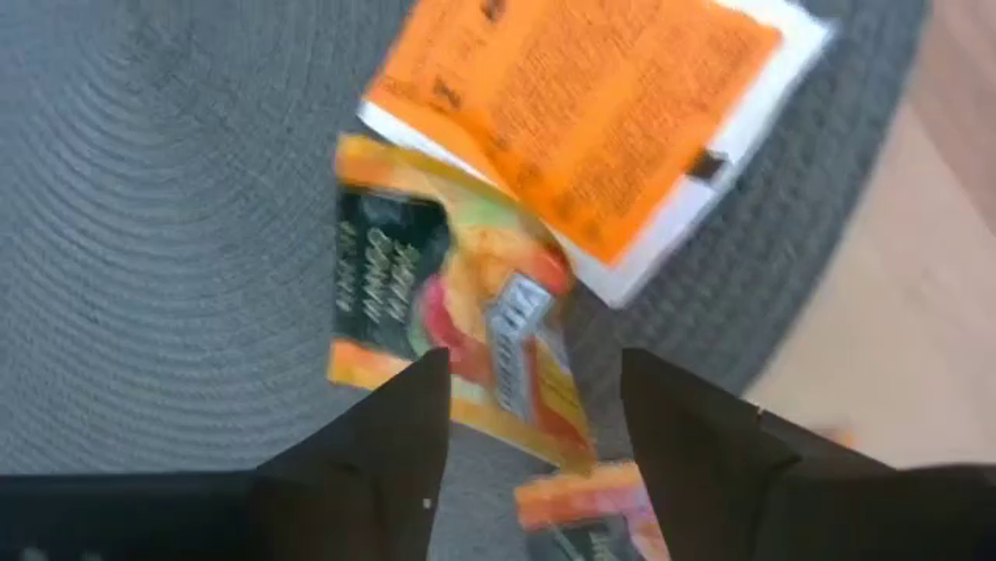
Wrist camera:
The glossy orange-and-black tea packet at pixel (x=444, y=318), compared to the flat orange packet at pixel (x=599, y=109), appears on the left side in the image.
the on-screen vertical direction for getting the glossy orange-and-black tea packet at pixel (x=444, y=318) to the flat orange packet at pixel (x=599, y=109) is up
